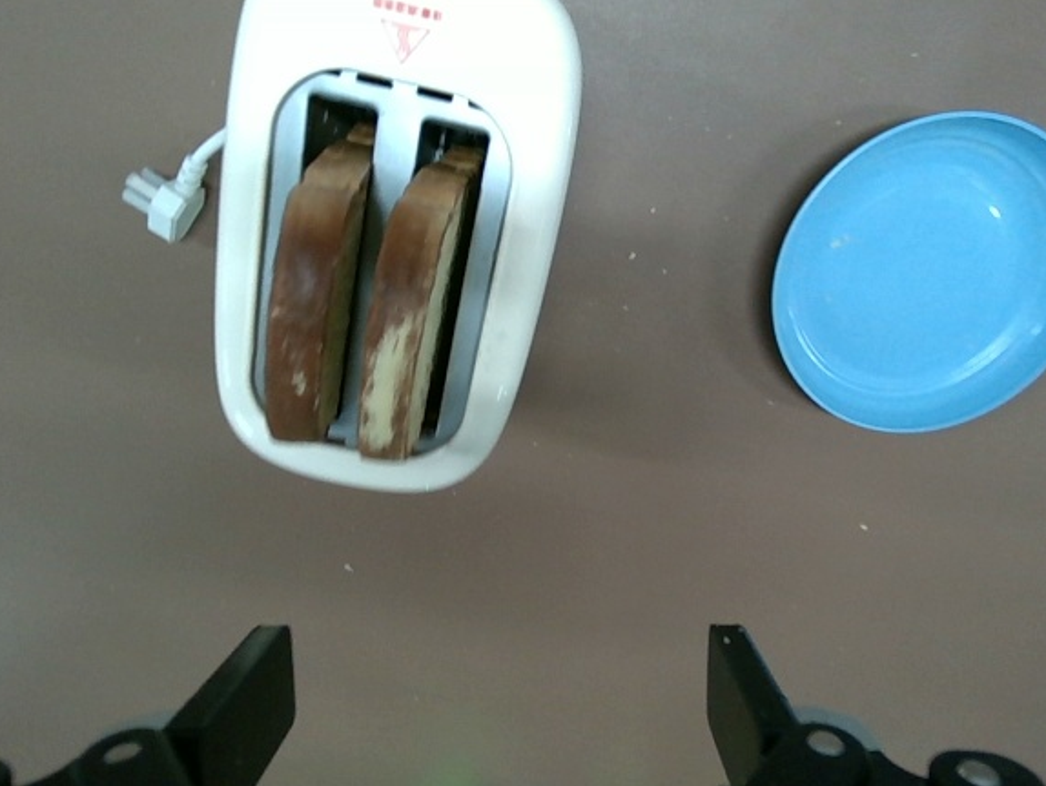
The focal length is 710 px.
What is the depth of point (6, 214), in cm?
42.0
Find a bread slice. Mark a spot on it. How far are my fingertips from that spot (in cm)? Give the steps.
Where the fingertips would meet: pixel (503, 640), depth ≈ 16.4 cm
Bread slice: pixel (316, 259), depth ≈ 22.3 cm
Forward = object depth - fingertip depth = 22.3 - 16.4 = 5.9 cm
Right of the fingertips ≈ -6.3 cm
Down from the fingertips ≈ -9.8 cm
Distance = sqrt(forward^2 + right^2 + down^2) = sqrt(5.9^2 + (-6.3)^2 + (-9.8)^2) = 13.1 cm
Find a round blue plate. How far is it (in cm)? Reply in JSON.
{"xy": [939, 263], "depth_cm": 43.7}
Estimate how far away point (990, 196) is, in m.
0.42
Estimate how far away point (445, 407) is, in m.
0.30
